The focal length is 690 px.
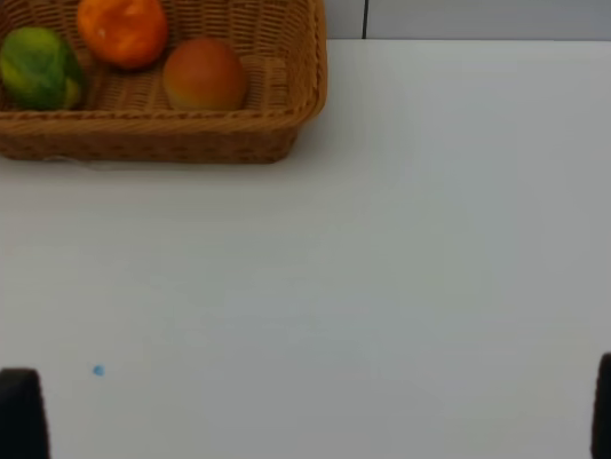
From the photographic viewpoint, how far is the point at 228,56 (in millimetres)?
561

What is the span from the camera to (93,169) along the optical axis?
1.809 feet

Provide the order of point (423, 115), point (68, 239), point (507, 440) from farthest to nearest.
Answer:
point (423, 115), point (68, 239), point (507, 440)

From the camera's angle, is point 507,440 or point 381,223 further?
point 381,223

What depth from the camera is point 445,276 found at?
1.567 feet

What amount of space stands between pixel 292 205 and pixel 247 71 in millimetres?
164

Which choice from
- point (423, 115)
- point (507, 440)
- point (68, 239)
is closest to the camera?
point (507, 440)

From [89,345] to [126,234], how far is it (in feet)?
0.314

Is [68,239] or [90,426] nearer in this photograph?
[90,426]

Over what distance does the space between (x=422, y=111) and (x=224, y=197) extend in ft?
0.645

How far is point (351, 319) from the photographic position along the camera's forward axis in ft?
1.486

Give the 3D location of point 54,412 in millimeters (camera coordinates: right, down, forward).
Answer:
(-148, 108, 409)

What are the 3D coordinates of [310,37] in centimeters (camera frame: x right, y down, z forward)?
(0.4, -15.7, 56.4)

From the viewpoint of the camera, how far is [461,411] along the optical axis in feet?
1.343

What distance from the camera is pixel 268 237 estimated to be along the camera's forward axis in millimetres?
502

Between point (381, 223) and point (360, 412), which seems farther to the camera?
point (381, 223)

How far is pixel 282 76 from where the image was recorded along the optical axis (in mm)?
615

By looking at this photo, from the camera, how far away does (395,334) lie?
44.5 cm

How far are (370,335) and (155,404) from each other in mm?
140

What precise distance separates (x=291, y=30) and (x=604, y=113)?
282 millimetres

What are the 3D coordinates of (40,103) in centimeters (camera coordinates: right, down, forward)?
(-20.7, -9.8, 53.8)

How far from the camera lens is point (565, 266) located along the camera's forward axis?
1.590 feet

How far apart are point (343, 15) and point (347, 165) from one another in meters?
0.183
